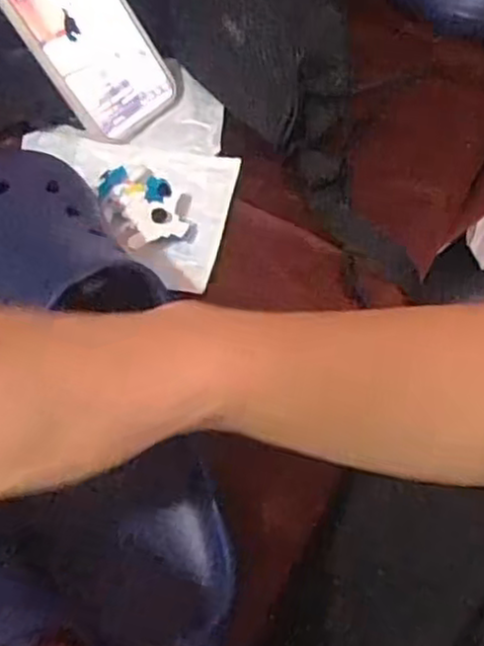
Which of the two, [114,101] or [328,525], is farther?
[114,101]

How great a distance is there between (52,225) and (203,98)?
0.212 metres

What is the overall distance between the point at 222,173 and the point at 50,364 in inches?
12.08

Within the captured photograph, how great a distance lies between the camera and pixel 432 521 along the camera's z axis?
1.400 ft

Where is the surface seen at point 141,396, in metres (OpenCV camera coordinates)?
(-0.034, 0.025, 0.256)

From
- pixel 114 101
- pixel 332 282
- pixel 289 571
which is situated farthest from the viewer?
pixel 114 101

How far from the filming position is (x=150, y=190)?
1.658ft

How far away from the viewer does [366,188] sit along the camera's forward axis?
534mm

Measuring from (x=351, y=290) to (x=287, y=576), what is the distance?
0.596ft

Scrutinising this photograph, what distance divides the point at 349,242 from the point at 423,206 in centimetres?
7.5

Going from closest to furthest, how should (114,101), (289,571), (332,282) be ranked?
(289,571), (332,282), (114,101)

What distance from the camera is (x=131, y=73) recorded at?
0.552 metres

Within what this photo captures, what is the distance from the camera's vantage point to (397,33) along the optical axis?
1.987 ft

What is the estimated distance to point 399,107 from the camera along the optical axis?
0.568 metres

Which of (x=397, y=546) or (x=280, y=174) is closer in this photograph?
(x=397, y=546)

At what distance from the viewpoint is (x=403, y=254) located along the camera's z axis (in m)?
0.515

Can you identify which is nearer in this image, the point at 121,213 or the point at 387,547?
the point at 387,547

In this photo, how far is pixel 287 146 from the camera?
1.759 ft

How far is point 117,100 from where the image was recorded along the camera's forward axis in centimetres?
54.6

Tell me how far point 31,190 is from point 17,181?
13 mm

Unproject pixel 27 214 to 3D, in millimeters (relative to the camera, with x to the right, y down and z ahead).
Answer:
(-119, -61, 422)

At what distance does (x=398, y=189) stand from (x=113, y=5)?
252 mm

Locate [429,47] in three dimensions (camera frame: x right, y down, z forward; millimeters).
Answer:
(156, -230, 596)
